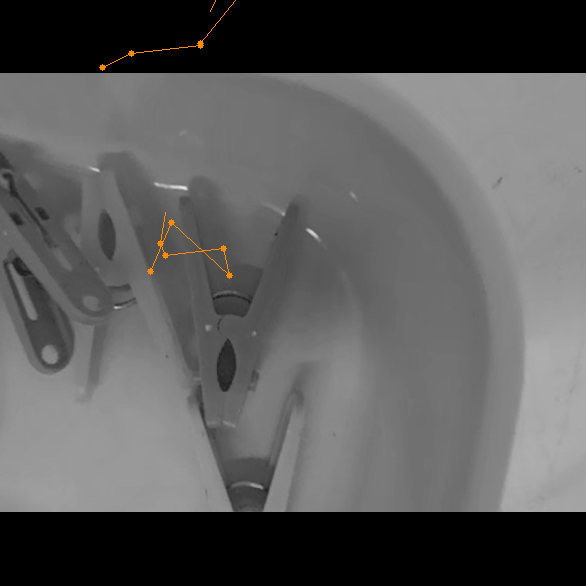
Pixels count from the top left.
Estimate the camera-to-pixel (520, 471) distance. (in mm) I'd estimate 173 mm.
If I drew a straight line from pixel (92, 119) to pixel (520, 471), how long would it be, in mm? ~139 mm
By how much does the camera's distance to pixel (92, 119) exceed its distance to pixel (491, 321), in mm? Roughly 38 mm farther from the camera.
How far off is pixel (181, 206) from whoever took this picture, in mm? 157 mm.
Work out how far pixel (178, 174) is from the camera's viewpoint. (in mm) About 158 mm.
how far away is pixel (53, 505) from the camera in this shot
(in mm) 161 mm, roughly.
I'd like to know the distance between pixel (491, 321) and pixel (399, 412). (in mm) Close to 59 mm.
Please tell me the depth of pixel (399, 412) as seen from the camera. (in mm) Approximately 157 mm.
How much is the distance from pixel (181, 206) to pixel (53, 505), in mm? Approximately 85 mm.
